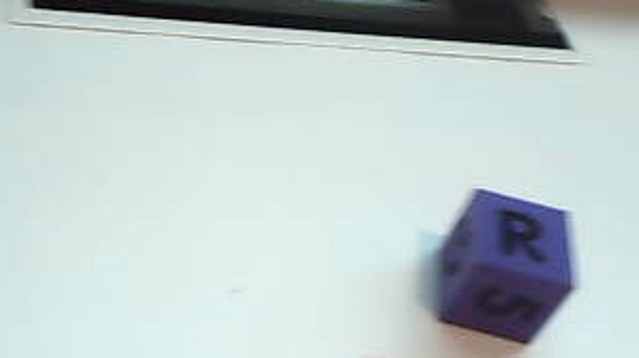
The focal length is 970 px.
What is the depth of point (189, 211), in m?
0.503
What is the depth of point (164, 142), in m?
0.532
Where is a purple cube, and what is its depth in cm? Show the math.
Location: (504, 277)
Opposite edges: (490, 334), (525, 201)
Apparent span = sqrt((525 - 490)^2 + (334 - 201)^2) = 138 px
Actual span ≈ 6.9 cm
Distance = focal length * actual span / apparent span = 970 * 6.9 / 138 = 48.5 cm
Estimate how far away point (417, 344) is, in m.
0.479
